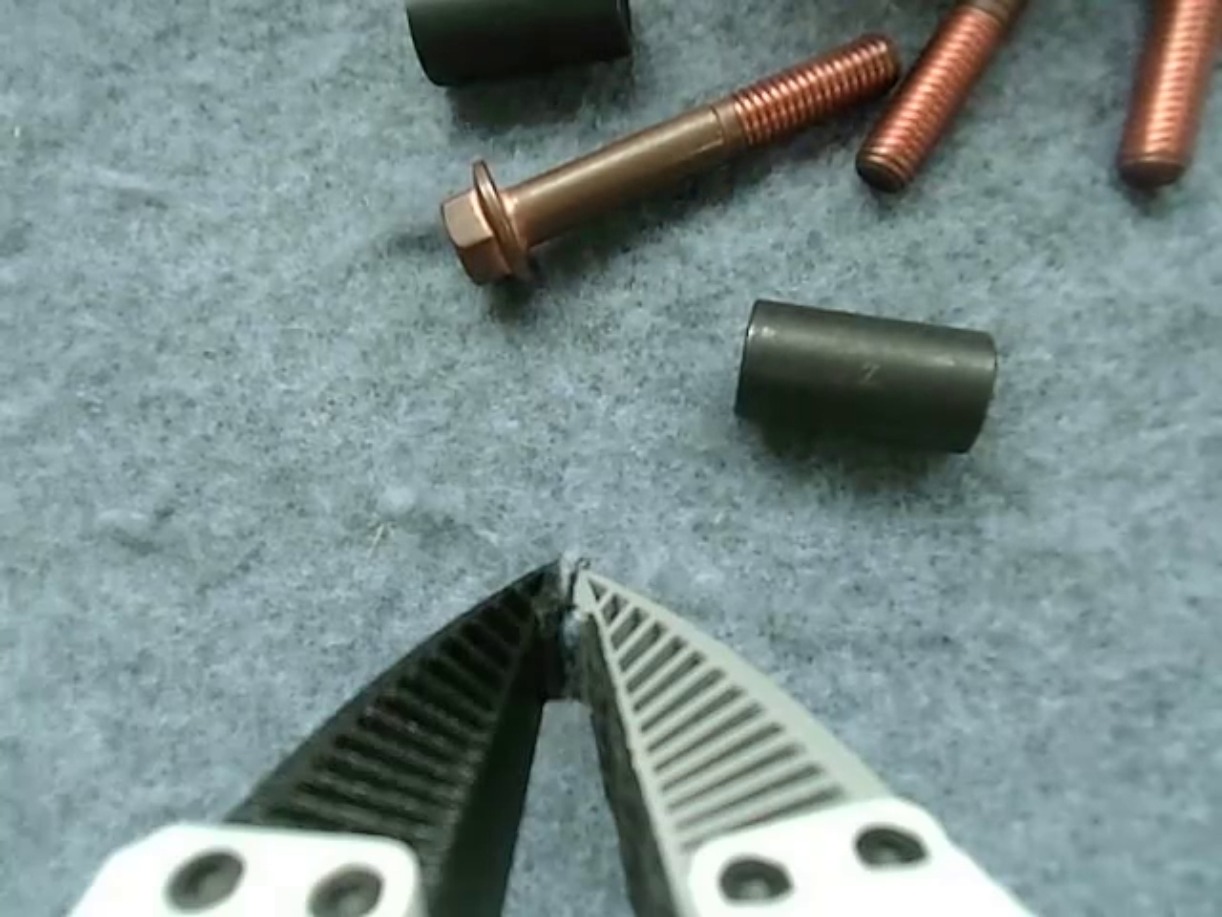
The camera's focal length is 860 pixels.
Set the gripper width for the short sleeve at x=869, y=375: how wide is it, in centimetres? Looks like 1.8 centimetres.
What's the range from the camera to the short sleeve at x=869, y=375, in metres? Its depth is about 0.121 metres.
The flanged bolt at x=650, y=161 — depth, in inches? About 5.3 inches from the camera.
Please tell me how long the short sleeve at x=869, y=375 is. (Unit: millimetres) around 34 millimetres
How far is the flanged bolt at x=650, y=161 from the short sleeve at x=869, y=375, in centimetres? Around 4.8 centimetres.
